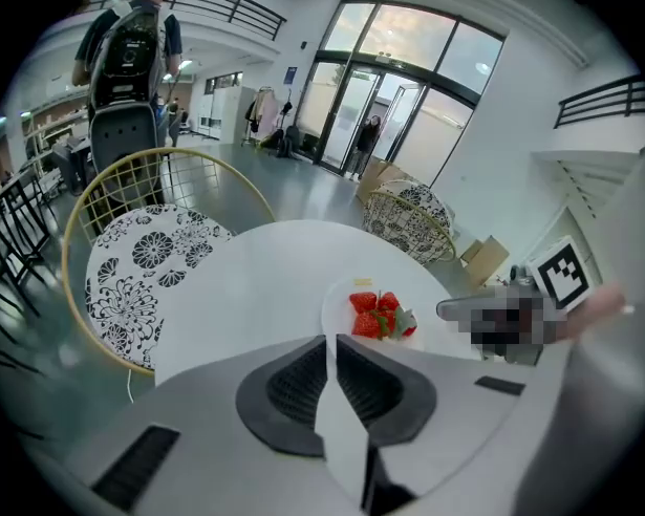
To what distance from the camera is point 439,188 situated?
2.451 meters

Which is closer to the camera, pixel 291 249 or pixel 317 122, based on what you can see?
pixel 291 249

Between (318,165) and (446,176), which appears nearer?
(446,176)

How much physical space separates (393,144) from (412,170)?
2.182 ft

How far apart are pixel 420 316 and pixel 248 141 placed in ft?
16.621

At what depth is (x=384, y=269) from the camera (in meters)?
0.309

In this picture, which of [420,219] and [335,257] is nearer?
[335,257]

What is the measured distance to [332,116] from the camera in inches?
114.23

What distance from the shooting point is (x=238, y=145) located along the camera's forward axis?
3486 mm

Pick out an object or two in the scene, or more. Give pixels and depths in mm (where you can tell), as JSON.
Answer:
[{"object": "plate", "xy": [343, 298], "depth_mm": 229}, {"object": "backpack", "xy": [132, 56]}]

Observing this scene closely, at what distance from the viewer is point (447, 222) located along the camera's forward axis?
1.511 feet

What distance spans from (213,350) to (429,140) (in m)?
3.818

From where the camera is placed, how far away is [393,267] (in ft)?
1.054

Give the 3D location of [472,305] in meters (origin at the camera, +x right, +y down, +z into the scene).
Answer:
(0.181, 0.058, 0.143)

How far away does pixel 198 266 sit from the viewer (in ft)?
0.593

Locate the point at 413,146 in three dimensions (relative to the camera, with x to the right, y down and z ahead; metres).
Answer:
(1.769, -2.208, 2.465)

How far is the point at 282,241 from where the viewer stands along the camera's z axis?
270 millimetres

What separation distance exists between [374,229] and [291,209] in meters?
1.491
